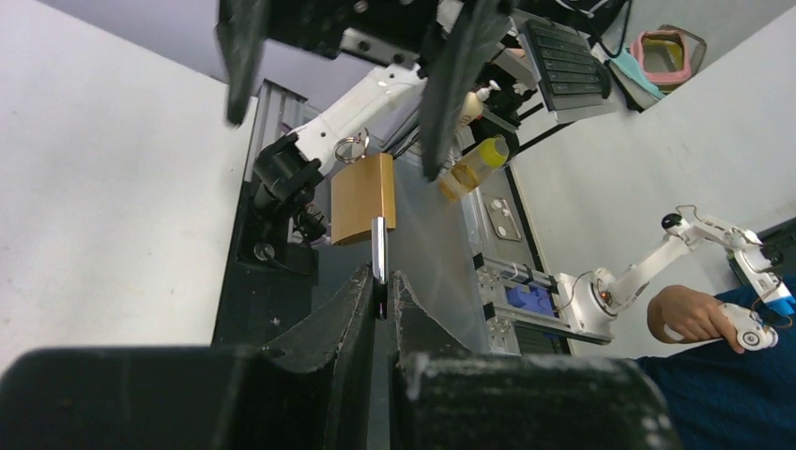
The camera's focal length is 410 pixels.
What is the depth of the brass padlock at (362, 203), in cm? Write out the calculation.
Actual span ≈ 3.4 cm
Endpoints: (362, 159), (363, 240)
Span in the image = √((363 − 362)² + (240 − 159)²) = 81 px
Distance = focal length × actual span ÷ span in the image = 410 × 3.4 ÷ 81 = 17.2 cm
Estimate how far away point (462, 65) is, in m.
0.172
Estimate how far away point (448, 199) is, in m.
0.966
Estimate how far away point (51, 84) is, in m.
0.541
